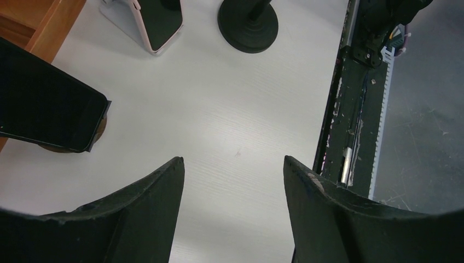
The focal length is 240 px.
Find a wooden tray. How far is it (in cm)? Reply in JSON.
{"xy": [29, 23], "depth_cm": 31.6}
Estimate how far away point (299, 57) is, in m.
0.45
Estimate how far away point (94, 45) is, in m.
0.34
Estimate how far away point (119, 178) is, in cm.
32.6
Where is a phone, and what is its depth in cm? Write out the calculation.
Location: (53, 109)
Endpoints: (25, 140), (56, 68)
Apparent size = sqrt((56 - 25)^2 + (140 - 68)^2) = 78 px
Actual size: about 7.3 cm
Distance from the camera = focal length * actual size / apparent size = 240 * 7.3 / 78 = 22.5 cm
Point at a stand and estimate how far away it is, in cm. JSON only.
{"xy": [247, 17], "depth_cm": 41.2}
